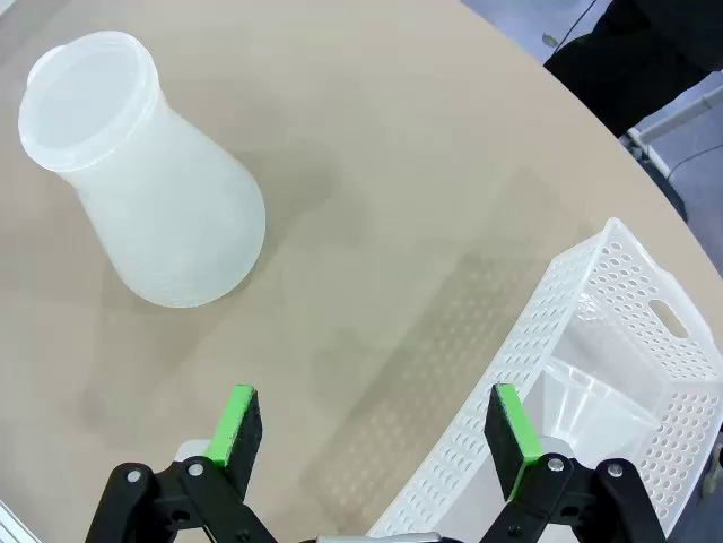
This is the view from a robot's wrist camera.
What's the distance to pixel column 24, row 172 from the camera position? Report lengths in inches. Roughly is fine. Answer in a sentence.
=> The range from the camera to pixel column 24, row 172 is 9 inches.
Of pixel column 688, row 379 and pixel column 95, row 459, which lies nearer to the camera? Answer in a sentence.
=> When pixel column 688, row 379 and pixel column 95, row 459 are compared by distance to the camera, the closer is pixel column 95, row 459.
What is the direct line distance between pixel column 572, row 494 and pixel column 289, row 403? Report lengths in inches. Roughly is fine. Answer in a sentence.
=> The distance from pixel column 572, row 494 to pixel column 289, row 403 is 8 inches.
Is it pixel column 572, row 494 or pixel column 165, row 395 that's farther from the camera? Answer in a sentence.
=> Out of pixel column 572, row 494 and pixel column 165, row 395, the one further from the camera is pixel column 165, row 395.
